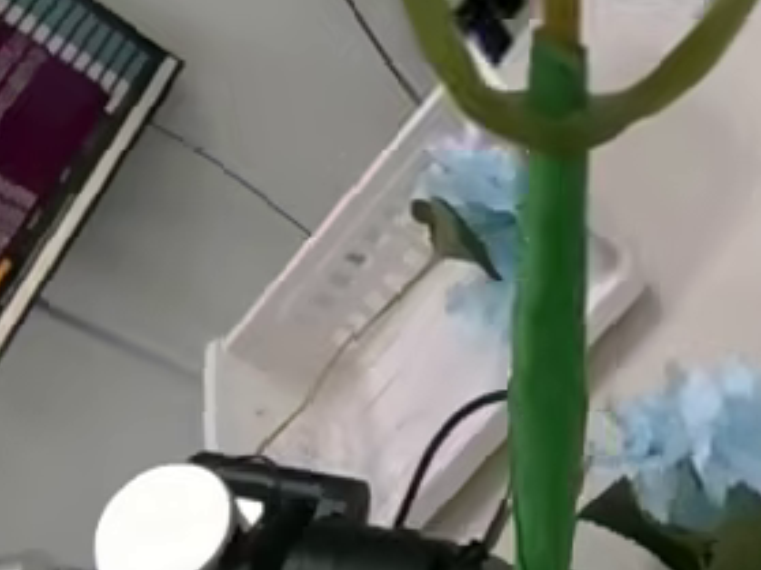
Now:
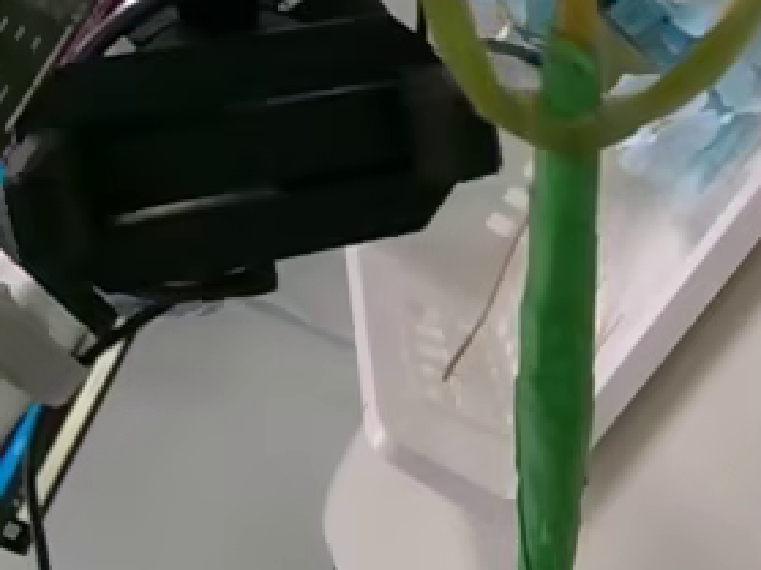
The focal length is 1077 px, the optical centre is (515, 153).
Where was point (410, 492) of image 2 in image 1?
hidden
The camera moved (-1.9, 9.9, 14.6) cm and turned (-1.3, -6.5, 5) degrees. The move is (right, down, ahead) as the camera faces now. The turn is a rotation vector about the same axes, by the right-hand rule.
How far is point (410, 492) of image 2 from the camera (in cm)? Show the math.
Match in image 1: hidden, so can't triangulate
Estimated depth ≈ 81.8 cm
